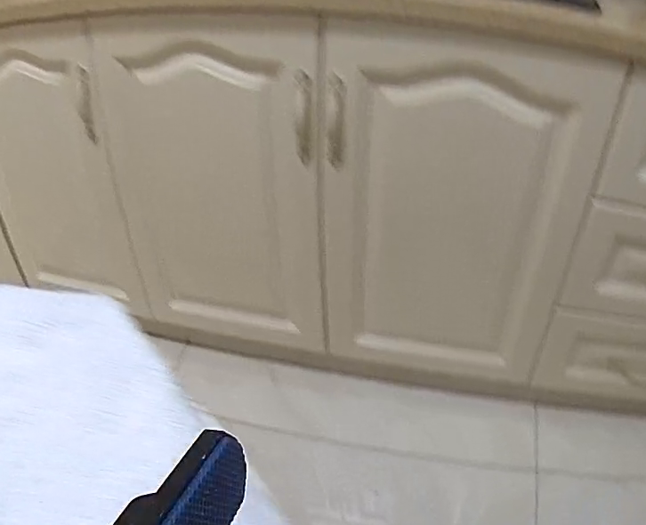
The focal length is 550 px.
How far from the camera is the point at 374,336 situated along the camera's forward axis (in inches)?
43.59

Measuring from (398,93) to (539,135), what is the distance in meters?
0.209

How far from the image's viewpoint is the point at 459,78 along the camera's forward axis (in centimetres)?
73.2

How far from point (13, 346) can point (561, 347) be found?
93.7 centimetres

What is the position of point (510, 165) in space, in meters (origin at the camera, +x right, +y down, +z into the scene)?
(0.269, -0.144, 0.793)

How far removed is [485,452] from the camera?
103.1 centimetres

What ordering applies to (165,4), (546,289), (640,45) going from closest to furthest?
(640,45) < (165,4) < (546,289)

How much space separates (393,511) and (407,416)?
21.2 centimetres

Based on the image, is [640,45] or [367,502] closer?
[640,45]

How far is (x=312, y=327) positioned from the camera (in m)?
1.140

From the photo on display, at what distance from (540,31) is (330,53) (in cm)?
28.7

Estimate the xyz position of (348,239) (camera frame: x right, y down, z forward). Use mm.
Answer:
(43, -38, 970)

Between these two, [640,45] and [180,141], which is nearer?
[640,45]

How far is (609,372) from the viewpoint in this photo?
3.281ft

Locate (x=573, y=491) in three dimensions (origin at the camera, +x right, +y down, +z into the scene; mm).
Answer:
(455, 439, 941)

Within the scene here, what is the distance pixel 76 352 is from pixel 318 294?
760mm

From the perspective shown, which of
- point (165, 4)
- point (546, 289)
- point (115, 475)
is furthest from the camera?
point (546, 289)

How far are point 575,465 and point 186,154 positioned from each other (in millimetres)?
924

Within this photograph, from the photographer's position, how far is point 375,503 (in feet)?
3.181

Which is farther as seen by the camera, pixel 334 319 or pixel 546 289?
pixel 334 319

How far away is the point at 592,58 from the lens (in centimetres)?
65.3

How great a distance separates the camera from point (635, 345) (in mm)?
939

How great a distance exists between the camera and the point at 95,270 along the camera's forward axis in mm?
1216
